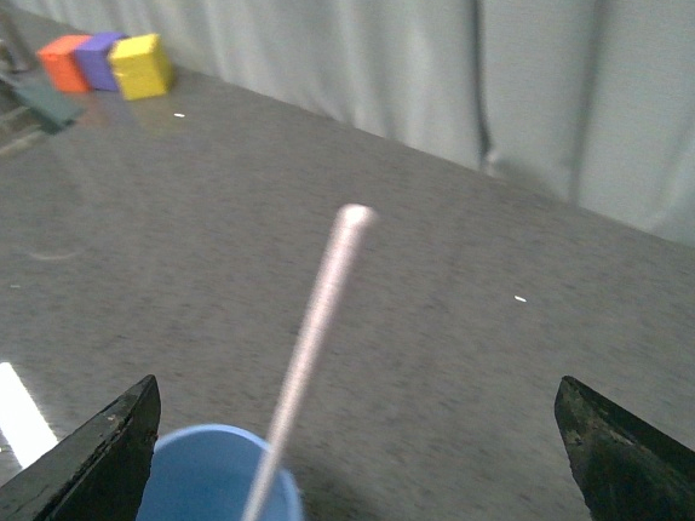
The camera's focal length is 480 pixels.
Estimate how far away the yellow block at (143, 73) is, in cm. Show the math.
Physical span ≈ 8.4 cm
Edges: (129, 38), (153, 96)
Span in the image = √((153 - 129)² + (96 - 38)²) = 63 px
Depth = focal length × physical span / span in the image = 480 × 8.4 / 63 = 64.0 cm
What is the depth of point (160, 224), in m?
0.477
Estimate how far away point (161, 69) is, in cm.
66.4
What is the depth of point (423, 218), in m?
0.418
